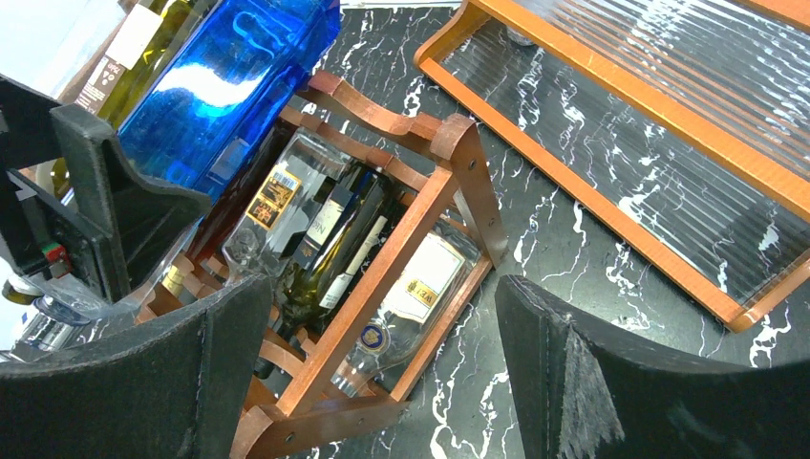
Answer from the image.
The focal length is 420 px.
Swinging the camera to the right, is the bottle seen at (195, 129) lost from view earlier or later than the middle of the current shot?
earlier
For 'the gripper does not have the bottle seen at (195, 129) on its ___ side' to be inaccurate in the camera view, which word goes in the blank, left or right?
left
